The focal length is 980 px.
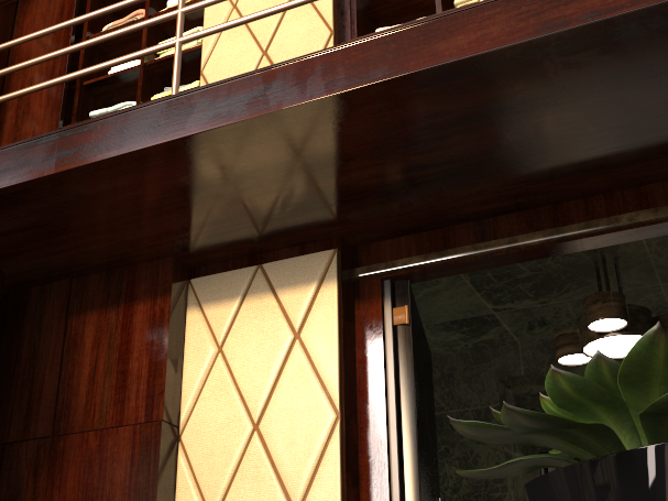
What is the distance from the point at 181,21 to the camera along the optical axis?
3.09 meters

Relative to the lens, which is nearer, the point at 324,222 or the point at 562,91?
the point at 562,91

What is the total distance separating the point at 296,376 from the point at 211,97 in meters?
0.96

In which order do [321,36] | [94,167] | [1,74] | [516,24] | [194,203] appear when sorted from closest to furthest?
[516,24]
[94,167]
[194,203]
[1,74]
[321,36]

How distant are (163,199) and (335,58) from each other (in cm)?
80

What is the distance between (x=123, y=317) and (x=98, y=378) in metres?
0.23

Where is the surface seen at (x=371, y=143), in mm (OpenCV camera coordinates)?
(109, -314, 2864)

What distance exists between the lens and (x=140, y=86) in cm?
427

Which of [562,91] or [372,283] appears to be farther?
[372,283]

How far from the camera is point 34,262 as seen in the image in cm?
356

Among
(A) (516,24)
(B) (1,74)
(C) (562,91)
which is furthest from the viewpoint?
(B) (1,74)

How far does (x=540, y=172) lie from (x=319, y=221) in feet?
2.47

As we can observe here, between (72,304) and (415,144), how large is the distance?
1.53 metres

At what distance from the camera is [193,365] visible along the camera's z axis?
11.1 feet

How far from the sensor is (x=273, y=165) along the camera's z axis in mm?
2967

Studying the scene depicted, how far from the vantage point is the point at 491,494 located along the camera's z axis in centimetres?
441

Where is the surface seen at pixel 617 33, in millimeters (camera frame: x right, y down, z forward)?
(701, -536, 2426)

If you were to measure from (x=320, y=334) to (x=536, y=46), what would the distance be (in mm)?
1233

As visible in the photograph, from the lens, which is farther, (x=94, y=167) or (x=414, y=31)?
(x=94, y=167)

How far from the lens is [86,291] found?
3626mm

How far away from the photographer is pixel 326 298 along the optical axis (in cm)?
328

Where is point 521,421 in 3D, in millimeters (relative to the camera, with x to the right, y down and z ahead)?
(105, 96, 554)

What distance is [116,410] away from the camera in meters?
3.35
